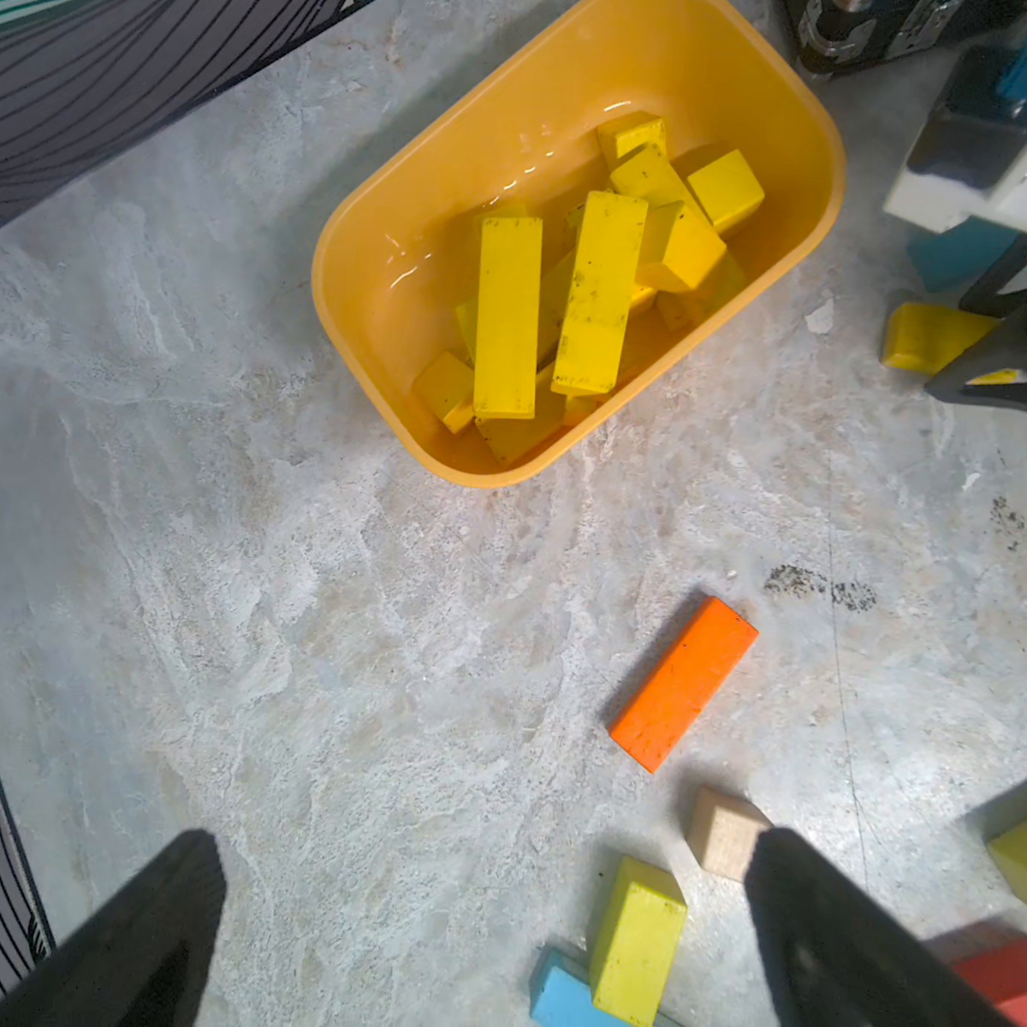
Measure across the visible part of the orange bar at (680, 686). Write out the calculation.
Physical span ≈ 8.7 cm
Opposite edges: (630, 754), (736, 613)
Apparent span = √((736 - 630)² + (754 - 613)²) = 176 px
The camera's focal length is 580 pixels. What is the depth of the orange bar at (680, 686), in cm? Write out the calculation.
Distance from the camera = focal length × physical span / apparent span = 580 × 8.7 / 176 = 28.7 cm
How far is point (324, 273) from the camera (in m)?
0.286
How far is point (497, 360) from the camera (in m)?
0.275
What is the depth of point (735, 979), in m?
0.295
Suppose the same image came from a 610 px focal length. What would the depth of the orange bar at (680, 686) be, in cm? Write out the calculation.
Distance from the camera = focal length × physical span / apparent span = 610 × 8.7 / 176 = 30.2 cm
